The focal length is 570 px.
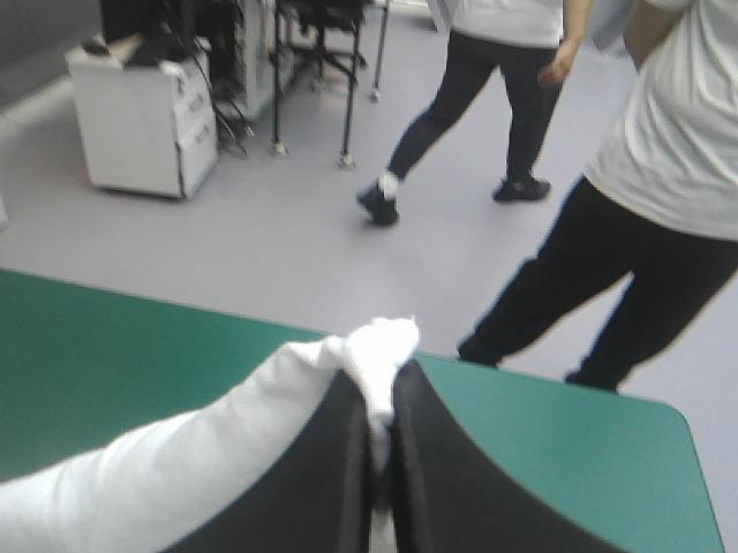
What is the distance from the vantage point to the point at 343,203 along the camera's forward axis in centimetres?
240.4

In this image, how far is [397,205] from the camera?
2.44 metres

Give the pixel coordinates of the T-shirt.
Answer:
(183, 471)

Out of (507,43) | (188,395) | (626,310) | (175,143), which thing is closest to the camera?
(188,395)

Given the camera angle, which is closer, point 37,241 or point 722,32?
point 722,32

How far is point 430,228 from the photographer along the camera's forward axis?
2326mm

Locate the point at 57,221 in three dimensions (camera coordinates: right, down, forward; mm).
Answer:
(-1134, -103, 2098)

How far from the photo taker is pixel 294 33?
3.35m

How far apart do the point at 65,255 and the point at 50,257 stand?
0.147 feet

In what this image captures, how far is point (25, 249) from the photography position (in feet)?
6.41

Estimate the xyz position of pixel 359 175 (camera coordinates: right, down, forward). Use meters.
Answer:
(-0.040, -0.342, 2.613)

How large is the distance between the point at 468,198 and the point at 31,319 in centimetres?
202.8

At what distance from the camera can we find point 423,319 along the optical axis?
1890mm

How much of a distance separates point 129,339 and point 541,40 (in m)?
1.51

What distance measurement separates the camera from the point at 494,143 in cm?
302.8

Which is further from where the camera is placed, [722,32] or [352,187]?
[352,187]

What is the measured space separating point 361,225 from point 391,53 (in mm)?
2140

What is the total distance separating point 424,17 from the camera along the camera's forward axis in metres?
4.82
